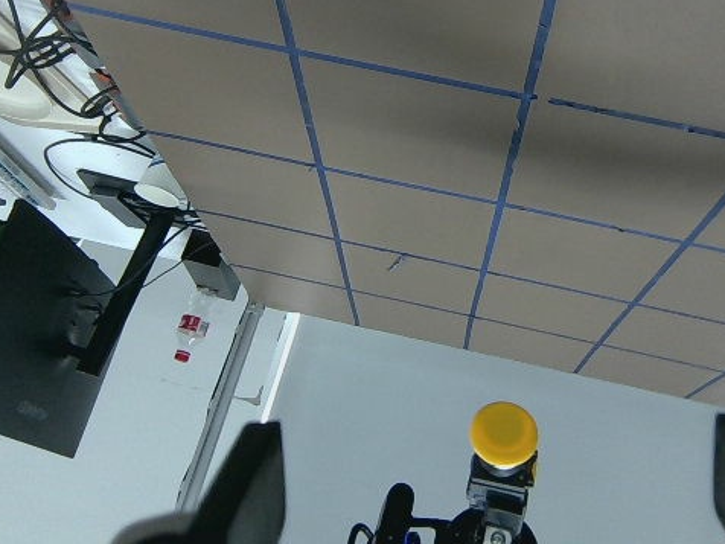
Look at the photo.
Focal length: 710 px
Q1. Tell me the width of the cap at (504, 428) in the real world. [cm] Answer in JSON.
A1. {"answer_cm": 4.5}

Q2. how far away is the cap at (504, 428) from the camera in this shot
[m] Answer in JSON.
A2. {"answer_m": 0.490}

